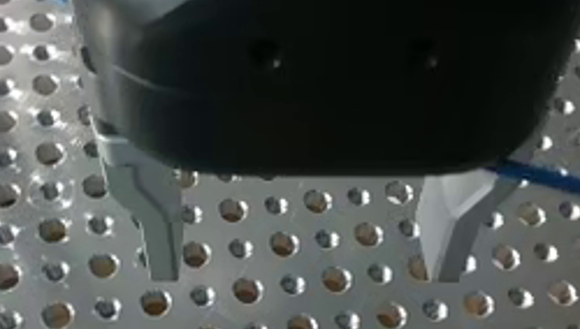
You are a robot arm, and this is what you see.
(1) Tell me the distance from the camera to the point at 388,251.
a: 22.7cm
b: 36.4cm
Solution: a
(2) what depth is the point at 87,140 at
a: 23.4cm
b: 65.7cm
c: 39.2cm
d: 14.0cm
Solution: a
(3) Please report the distance between the lens and the point at 256,205.
a: 70.4cm
b: 33.3cm
c: 48.4cm
d: 22.9cm
Solution: d
(4) Tell me how far into the scene the point at 300,193 sits, measured from the camera.
a: 23.4cm
b: 38.2cm
c: 101.9cm
d: 62.4cm
Solution: a
(5) How far does the point at 29,283 lie from the point of view of this shot?
a: 74.5cm
b: 20.4cm
c: 10.7cm
d: 39.0cm
Solution: b
(6) From the camera, how far is the point at 10,177?
a: 11.0cm
b: 5.4cm
c: 22.3cm
d: 45.1cm
Solution: c
(7) Not the pixel distance, the real one: how far is the point at 10,177 from the point at 29,283?
a: 8.2cm
b: 3.8cm
c: 38.6cm
d: 17.9cm
Solution: b
